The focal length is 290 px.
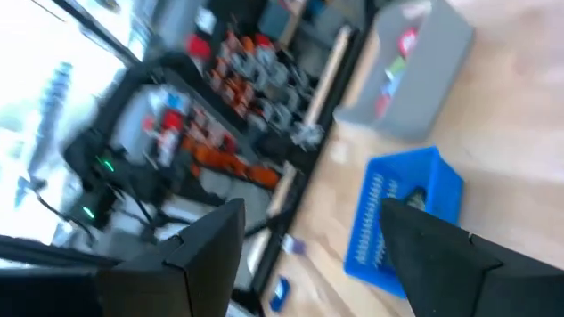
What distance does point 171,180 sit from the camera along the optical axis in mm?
525

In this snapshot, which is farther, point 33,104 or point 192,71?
point 33,104

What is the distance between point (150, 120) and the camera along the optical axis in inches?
153.13

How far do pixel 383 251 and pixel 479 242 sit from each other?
32.9cm

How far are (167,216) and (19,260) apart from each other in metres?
0.301

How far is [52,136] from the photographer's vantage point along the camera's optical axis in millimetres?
3513

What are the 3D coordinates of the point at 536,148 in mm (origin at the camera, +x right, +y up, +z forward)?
(237, 9, 262)

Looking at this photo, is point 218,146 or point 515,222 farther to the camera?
point 218,146

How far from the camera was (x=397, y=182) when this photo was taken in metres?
0.393

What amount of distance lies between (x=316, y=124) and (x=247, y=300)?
460mm

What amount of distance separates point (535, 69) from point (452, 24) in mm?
115

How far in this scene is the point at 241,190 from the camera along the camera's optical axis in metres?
2.878

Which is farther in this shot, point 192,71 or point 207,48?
point 207,48

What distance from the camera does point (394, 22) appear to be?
0.461 meters

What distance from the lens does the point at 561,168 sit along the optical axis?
239 mm

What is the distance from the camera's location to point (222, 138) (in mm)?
2398

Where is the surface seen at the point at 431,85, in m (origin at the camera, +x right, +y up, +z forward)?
(0.195, 0.096, 0.371)
